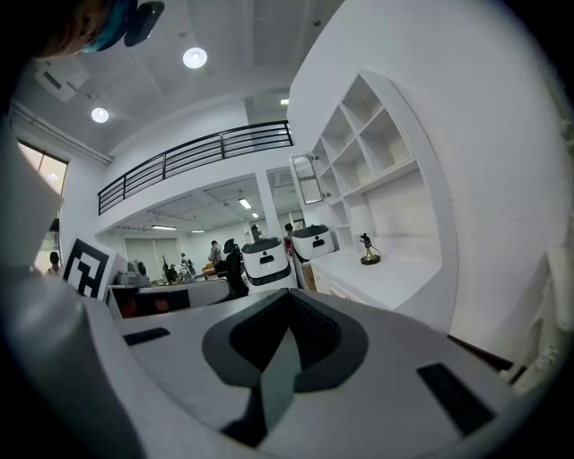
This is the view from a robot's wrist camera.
[request] Guess how far the railed balcony at (198, 153) is from the lens.
[reply] 8.1 feet, roughly.
[request] Measure how far the railed balcony at (198, 153) and the spot at (202, 208) are from each other.
[reply] approx 6.2 feet
[request] What's the depth to the spot at (365, 287)?
[reply] Estimated at 1.8 feet.
[request] Compare the depth of the spot at (349, 290) and the spot at (291, 145); which is closer to the camera?
[reply] It's the spot at (349, 290).
[request] The spot at (202, 208) is it farther from camera than the spot at (223, 188)? True or false?
[reply] True
